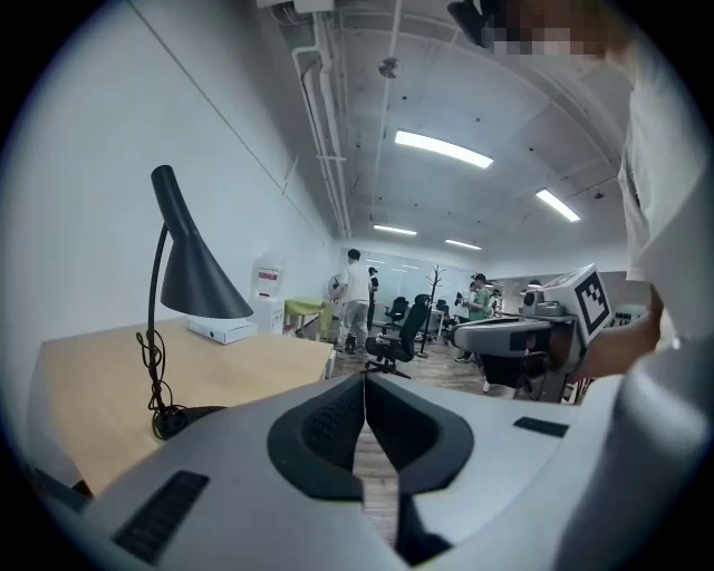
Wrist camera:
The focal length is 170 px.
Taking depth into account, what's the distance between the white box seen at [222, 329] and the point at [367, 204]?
4.92 meters

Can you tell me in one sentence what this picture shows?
A wide-angle view past a gripper's dark jaws shows a black lamp on a light wooden desk, with several people and office chairs further back in a white room.

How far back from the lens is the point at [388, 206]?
4.76 meters

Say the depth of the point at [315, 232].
3.42 meters

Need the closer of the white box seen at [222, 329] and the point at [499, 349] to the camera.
the point at [499, 349]

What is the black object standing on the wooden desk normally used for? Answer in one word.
Lighting

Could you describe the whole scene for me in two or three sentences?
This is a bright indoor workspace with white walls, exposed ceiling pipes, long ceiling lights and a wood-look floor. A wooden desk with a black lamp is on the left, while on the right a person in a white top is close to the camera beside a gripper-like device carrying a black-and-white square marker. In the background, several people are standing among office chairs and tables.

